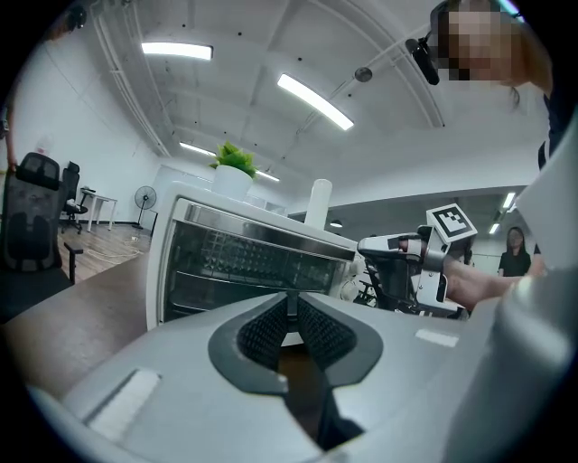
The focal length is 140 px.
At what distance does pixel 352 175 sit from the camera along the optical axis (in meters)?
3.057

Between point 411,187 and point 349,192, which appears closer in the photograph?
point 411,187

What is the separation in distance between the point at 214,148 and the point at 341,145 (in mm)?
4024

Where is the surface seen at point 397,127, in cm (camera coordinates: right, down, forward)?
(215.6, -204.9, 191.2)

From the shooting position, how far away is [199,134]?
3457mm

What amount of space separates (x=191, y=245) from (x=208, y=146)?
5.224 meters

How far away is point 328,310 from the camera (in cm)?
7.3

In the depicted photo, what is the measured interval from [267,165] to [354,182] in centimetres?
315.4

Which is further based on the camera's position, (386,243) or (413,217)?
(413,217)

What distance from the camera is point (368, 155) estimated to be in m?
2.679

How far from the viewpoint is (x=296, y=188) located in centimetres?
565.3

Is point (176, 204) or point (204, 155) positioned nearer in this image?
point (176, 204)

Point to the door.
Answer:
(245,263)

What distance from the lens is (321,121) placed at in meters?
2.592

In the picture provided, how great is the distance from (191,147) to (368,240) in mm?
4932

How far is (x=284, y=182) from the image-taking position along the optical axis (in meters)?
5.388

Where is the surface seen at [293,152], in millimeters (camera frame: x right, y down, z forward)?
(89, -2434, 3979)

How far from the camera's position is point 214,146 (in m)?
3.847
